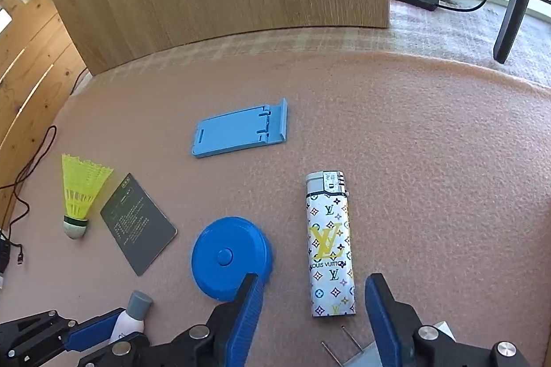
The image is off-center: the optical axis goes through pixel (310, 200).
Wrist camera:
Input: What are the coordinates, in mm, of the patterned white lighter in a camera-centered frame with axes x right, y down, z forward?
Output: (9, 18, 141)
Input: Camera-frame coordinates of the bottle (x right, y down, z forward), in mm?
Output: (-125, 79, 142)
